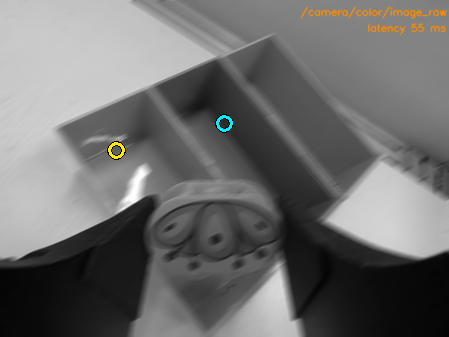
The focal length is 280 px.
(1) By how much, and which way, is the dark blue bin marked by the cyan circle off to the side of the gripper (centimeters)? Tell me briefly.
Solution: Looks like 0.5 cm to the right.
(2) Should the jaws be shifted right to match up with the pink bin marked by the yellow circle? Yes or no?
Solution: no
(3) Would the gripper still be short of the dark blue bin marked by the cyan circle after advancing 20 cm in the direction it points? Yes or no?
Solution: no
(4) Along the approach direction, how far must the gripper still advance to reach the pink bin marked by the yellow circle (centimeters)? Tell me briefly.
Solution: About 9.3 cm along the axis.
